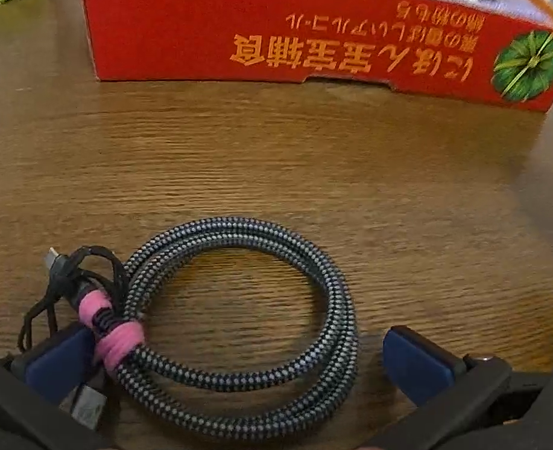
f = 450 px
farther from camera (the spot at (x=13, y=228) vs the spot at (x=280, y=448)): the spot at (x=13, y=228)
camera range to the spot at (x=501, y=232): 0.208 meters
closer to viewer the spot at (x=113, y=28) vs the spot at (x=183, y=420): the spot at (x=183, y=420)
